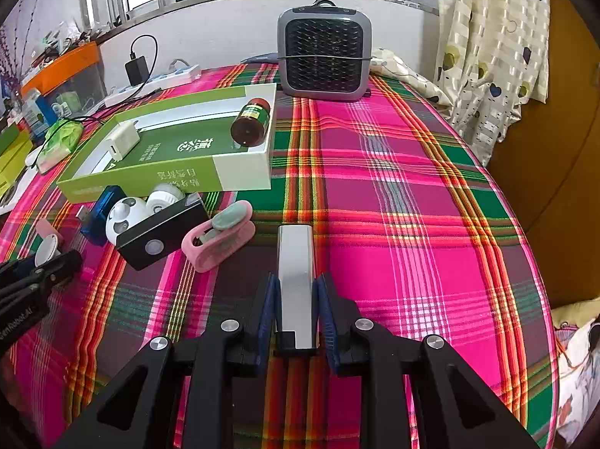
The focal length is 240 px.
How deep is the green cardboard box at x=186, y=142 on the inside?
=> About 32 millimetres
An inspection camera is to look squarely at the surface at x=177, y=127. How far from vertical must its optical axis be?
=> About 3 deg
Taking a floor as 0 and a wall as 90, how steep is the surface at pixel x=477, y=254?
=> About 0 deg
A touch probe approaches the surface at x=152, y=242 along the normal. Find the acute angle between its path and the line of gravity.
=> About 78 deg
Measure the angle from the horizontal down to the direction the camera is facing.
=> About 52 deg
